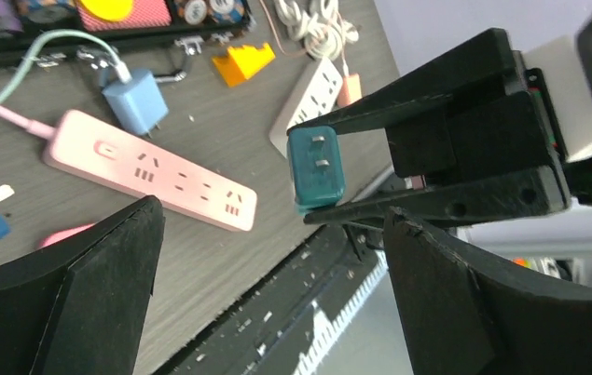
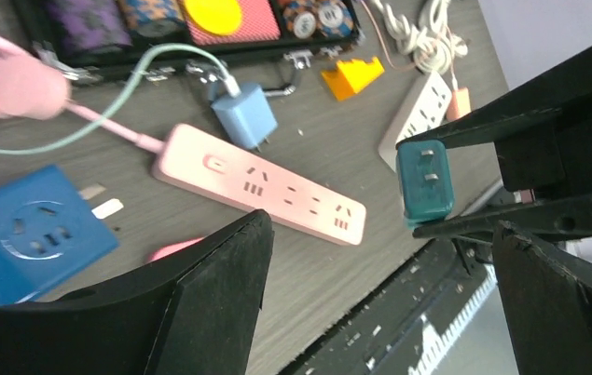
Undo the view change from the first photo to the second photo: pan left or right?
Right.
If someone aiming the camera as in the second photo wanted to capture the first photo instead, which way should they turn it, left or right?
Right.
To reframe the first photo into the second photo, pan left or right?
Left.
